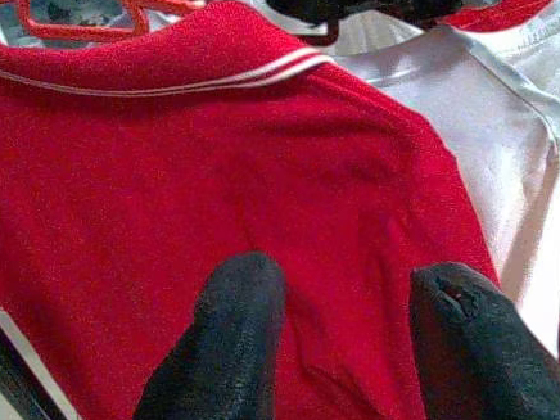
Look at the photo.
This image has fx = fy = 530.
distance from camera to pixel (424, 199)? Don't use digits. Twenty-four centimetres.
Please tell me whether pixel (474, 317) or pixel (394, 195) is farther from the camera. Pixel (394, 195).
Is pixel (380, 156) located more distant from the camera compared to pixel (527, 183)? (yes/no) No.
Does pixel (324, 4) or pixel (425, 374) sit farther from the camera? Pixel (324, 4).
